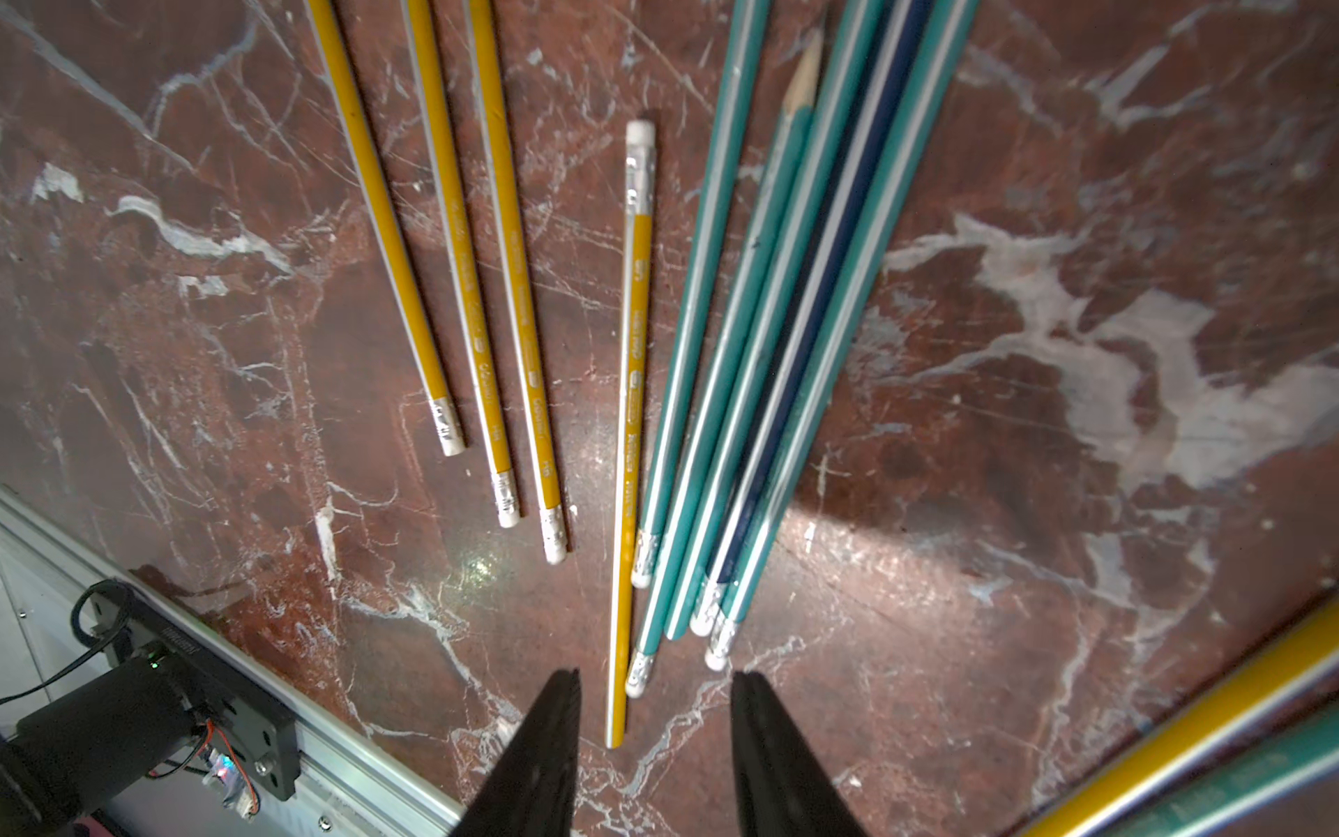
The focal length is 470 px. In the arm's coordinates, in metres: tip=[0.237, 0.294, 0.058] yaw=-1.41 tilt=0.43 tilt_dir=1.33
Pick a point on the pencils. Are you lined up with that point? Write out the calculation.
Pencils: at (633, 326)
Going straight down, the gripper lands at: (719, 565)
Error right in the picture ≈ -0.026 m
Error up in the picture ≈ 0.062 m
Picture right, in the arm's axes = (cos(yaw), sin(yaw)) = (cos(-1.41), sin(-1.41)) = (0.160, -0.987)
Picture up, in the arm's axes = (-sin(yaw), cos(yaw)) = (0.987, 0.160)
Move = error right × picture right + error up × picture up = -0.026 × (0.160, -0.987) + 0.062 × (0.987, 0.160) = (0.057, 0.036) m
Target = tip + move = (0.237, 0.294) + (0.057, 0.036) = (0.294, 0.330) m
Length of the move = √(0.057² + 0.036²) = 0.067 m
Lined up (within 0.02 m)? 0.067 ≥ 0.02, so no
